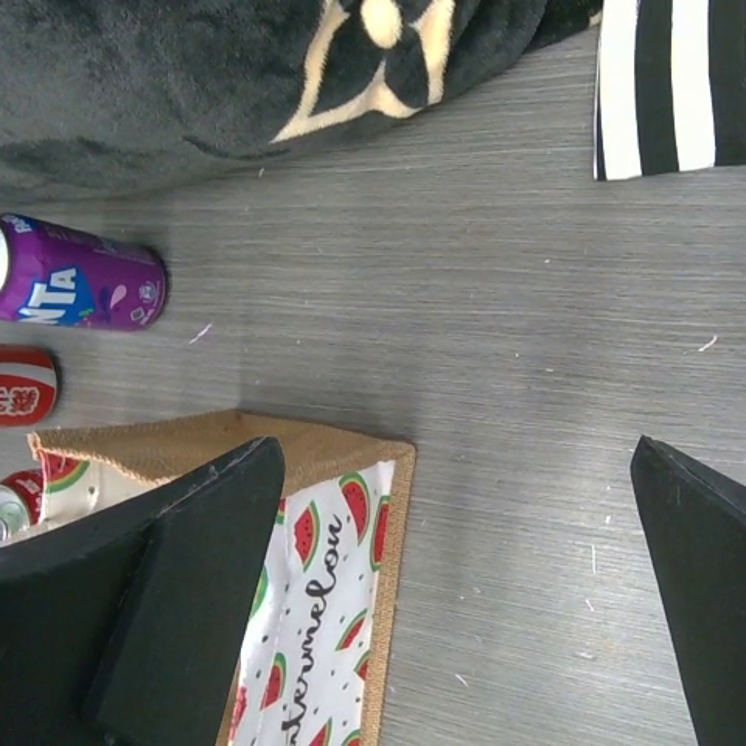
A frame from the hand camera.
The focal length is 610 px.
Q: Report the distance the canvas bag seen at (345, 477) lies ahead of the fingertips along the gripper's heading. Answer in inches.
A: Still 3.1in.
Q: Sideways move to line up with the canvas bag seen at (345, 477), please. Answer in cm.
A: Best guess: 5.8cm to the left.
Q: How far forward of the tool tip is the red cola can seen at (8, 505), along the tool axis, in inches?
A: Estimated 3.3in.
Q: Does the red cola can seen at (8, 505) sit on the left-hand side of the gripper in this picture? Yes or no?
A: yes
